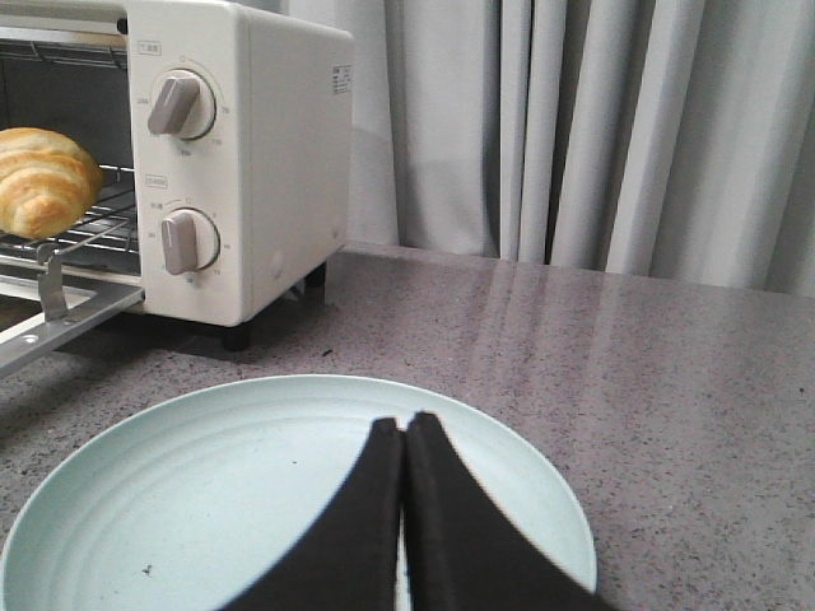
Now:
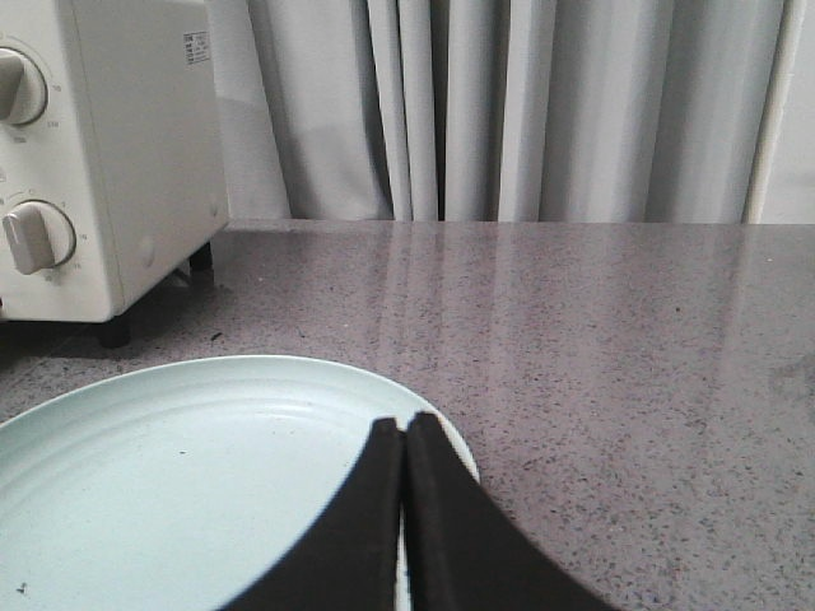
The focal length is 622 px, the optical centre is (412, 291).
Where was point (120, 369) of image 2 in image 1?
[239, 373]
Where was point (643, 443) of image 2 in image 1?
[761, 529]
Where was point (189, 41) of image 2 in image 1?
[336, 73]
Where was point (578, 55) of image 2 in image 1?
[711, 113]
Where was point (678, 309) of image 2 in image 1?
[802, 390]
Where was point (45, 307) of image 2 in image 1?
[182, 306]
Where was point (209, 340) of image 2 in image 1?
[320, 356]
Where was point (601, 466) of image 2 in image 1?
[715, 547]
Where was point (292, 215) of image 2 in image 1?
[400, 243]
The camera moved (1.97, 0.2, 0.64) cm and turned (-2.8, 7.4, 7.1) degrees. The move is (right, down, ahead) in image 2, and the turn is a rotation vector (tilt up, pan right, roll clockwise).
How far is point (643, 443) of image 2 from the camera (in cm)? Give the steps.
Match in image 1: (761, 529)
Lens distortion: small
Without the rotation = (761, 529) rotated by (2.8, -7.4, -7.1) degrees = (680, 445)
Disparity in x = 680 − 643 = 37 px
Pixels from centre = 680 − 412 = 268 px
Depth = (focal length × move right − pixels from centre × move ahead) ÷ disparity = (622 × 1.97 − 268 × 0.64) ÷ 37 = (1225.34 − 171.52) ÷ 37 = 1053.82 ÷ 37 = 28.5 cm
